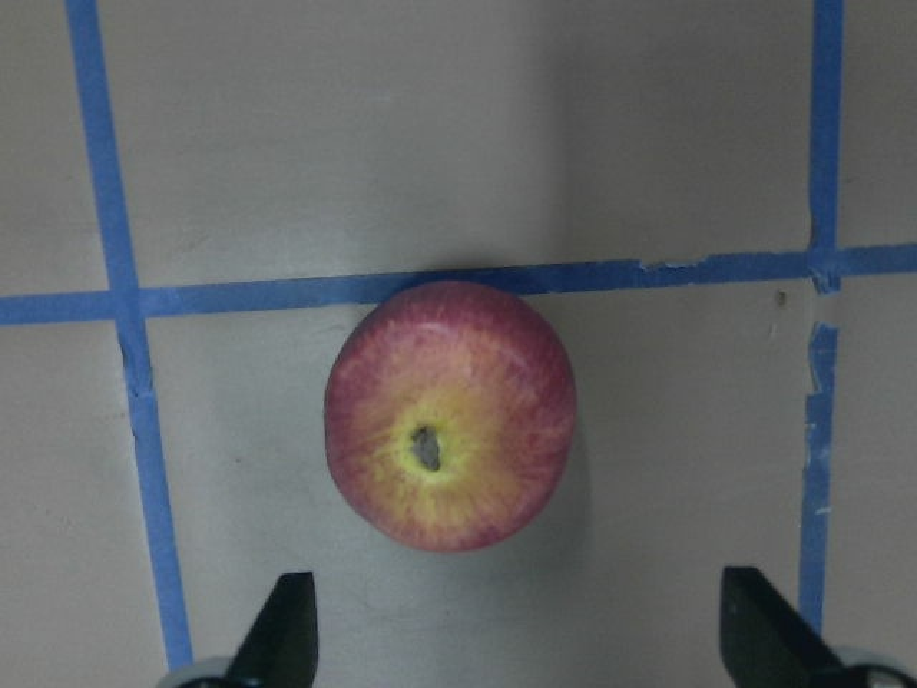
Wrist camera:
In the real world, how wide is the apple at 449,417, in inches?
approximately 2.7in
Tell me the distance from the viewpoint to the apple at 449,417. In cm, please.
approximately 17.5cm
